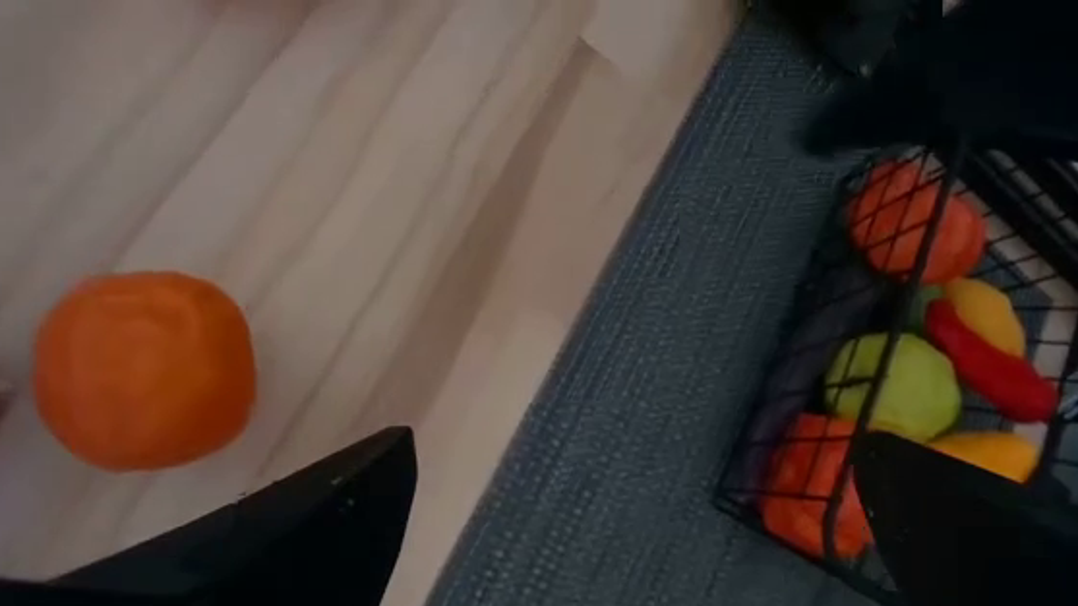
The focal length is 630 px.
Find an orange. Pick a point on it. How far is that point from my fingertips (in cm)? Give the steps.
Where the fingertips would meet: pixel (649, 465), depth ~ 11.0 cm
Orange: pixel (146, 368), depth ~ 20.6 cm
Forward = object depth - fingertip depth = 20.6 - 11.0 = 9.6 cm
Right of the fingertips ~ -15.8 cm
Down from the fingertips ~ -1.5 cm
Straight-line distance = sqrt(forward**2 + right**2 + down**2) = sqrt(9.6**2 + (-15.8)**2 + (-1.5)**2) = 18.5 cm
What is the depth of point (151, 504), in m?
0.26
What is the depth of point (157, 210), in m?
0.27
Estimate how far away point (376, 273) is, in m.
0.30
